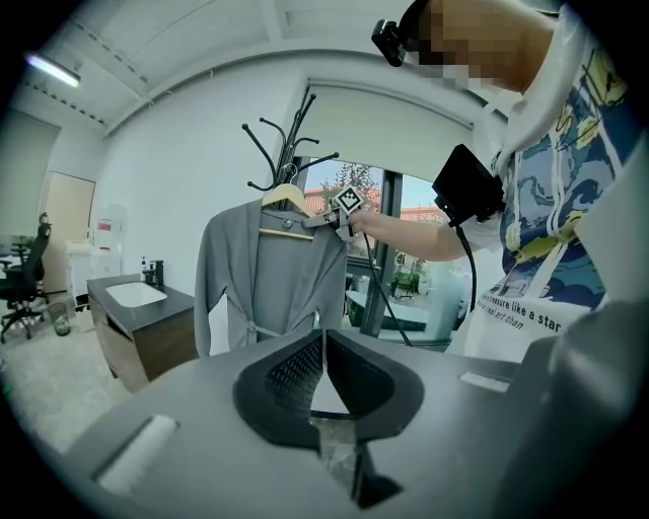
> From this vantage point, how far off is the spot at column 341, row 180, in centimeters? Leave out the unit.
102
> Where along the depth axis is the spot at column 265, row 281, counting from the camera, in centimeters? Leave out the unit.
48
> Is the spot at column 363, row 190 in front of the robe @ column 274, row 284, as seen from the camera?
no
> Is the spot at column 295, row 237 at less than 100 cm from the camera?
yes
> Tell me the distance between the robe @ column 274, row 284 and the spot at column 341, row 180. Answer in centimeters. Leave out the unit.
88
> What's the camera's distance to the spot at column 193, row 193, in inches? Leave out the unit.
32
